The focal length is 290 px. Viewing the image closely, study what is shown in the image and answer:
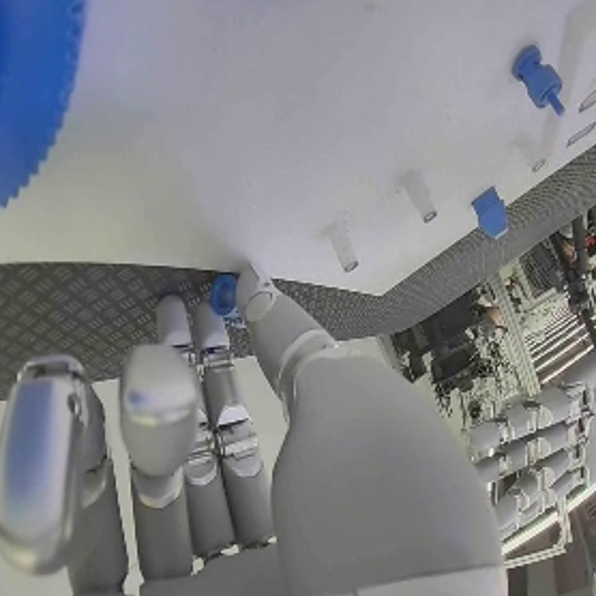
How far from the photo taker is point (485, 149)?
13.5cm

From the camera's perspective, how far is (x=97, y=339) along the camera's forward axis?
12.7 cm

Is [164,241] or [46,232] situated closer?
[46,232]

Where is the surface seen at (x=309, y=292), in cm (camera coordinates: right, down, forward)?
(0.9, -0.3, 22.0)

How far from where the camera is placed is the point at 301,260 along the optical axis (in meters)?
0.162

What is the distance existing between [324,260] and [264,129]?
9.8cm

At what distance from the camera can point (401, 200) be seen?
15.1cm

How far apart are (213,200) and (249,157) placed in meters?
0.018

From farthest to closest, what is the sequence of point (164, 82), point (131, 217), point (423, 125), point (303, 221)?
1. point (303, 221)
2. point (423, 125)
3. point (131, 217)
4. point (164, 82)

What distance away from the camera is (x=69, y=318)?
104mm

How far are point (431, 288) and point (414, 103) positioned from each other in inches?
13.09

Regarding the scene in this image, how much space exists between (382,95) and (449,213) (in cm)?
13.0

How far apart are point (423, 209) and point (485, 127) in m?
0.048

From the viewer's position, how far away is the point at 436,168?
0.445 ft

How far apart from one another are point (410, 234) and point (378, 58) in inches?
5.31

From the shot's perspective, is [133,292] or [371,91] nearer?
[371,91]

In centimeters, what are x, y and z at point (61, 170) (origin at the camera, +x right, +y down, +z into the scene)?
(-5.8, -2.9, 5.7)

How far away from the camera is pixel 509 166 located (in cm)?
16.0

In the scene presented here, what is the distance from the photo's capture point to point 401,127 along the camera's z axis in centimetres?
10.4

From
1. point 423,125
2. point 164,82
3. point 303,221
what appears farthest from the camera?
point 303,221

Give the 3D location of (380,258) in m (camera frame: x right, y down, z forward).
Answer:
(0.061, -0.025, 0.211)

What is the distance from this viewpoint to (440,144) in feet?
0.396
